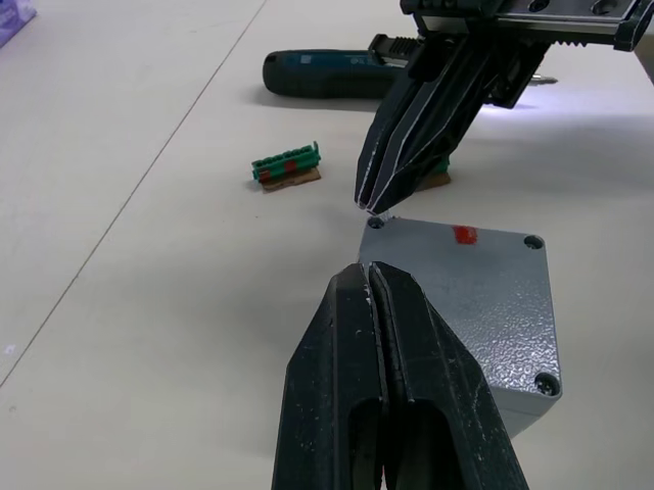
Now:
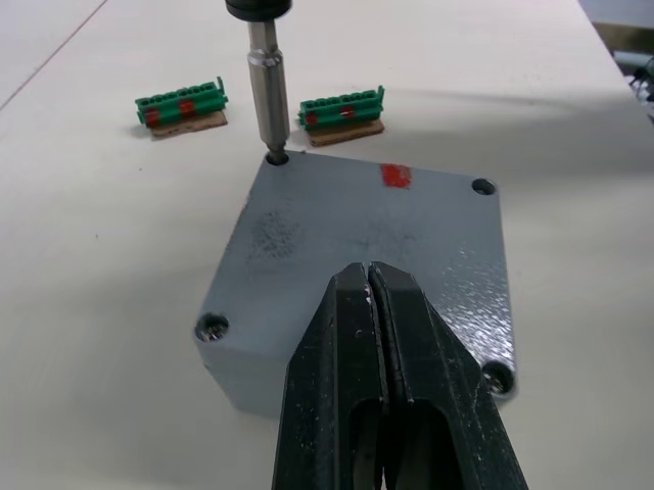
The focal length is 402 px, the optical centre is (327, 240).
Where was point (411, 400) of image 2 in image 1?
on the gripper
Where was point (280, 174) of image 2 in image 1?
[378, 235]
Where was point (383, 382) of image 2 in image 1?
on the gripper
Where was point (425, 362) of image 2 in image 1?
on the gripper
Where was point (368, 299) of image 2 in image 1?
on the gripper
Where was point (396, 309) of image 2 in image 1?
on the gripper
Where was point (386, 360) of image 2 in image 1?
on the gripper
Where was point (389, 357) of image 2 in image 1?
on the gripper
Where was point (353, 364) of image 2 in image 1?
on the gripper
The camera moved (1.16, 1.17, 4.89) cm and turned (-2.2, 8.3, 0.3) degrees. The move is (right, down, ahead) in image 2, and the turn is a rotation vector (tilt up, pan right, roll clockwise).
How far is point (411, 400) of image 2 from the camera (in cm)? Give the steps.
In image 1: it moves with the camera, so can't triangulate
Estimated depth: about 5.7 cm
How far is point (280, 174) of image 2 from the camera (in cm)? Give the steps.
In image 1: (378, 235)
Lens distortion: small
With the camera's turn undone = (378, 235) rotated by (2.2, -8.3, -0.3) degrees = (319, 220)
Disparity in y = 220 - 174 = 46 px
Pixels from centre = 220 - 240 = -20 px
Depth = (focal length * move down - pixels from centre * move ahead) / disparity = (402 * 1.17 - (-20) * 4.89) / 46 = (470.34 - (-97.8)) / 46 = 568.14 / 46 = 12.4 cm
